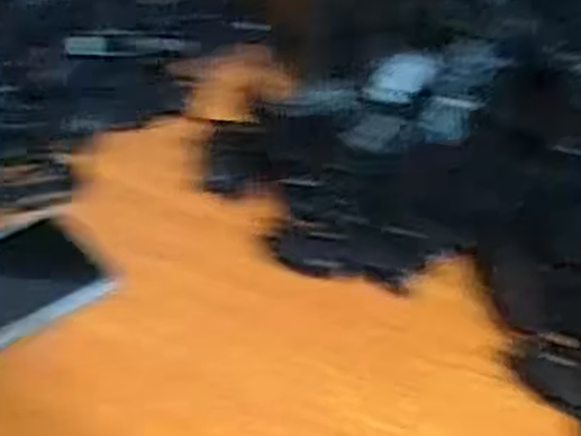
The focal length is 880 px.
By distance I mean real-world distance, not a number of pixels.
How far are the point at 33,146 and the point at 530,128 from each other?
32.5cm

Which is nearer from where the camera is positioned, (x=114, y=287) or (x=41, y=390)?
(x=41, y=390)

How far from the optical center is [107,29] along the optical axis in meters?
0.65

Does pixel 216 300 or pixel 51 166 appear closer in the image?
pixel 216 300

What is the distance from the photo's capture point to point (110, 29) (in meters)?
0.65

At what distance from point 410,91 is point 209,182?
0.15 meters

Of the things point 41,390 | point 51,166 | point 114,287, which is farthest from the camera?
point 51,166

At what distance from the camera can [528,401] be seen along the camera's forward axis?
48.3cm

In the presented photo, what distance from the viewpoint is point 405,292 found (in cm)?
54.2

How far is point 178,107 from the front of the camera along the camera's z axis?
65.3cm

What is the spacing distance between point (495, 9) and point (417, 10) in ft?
0.18

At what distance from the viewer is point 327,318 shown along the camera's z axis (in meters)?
0.51

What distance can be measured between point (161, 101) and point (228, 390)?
0.26 meters

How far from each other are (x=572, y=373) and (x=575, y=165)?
5.08 inches

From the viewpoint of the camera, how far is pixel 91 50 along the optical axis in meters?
0.64

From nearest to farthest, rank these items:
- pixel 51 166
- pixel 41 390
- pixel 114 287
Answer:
pixel 41 390, pixel 114 287, pixel 51 166

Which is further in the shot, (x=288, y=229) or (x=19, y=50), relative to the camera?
(x=19, y=50)

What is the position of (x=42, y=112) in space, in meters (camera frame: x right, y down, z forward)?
(-0.174, -0.074, 0.606)

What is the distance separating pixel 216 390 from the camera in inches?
18.54

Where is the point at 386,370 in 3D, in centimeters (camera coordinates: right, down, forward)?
(5.3, 8.6, 49.4)

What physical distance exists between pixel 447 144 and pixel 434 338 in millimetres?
138

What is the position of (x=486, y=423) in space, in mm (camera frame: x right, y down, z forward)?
(104, 110, 473)

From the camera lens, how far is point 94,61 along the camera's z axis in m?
0.64
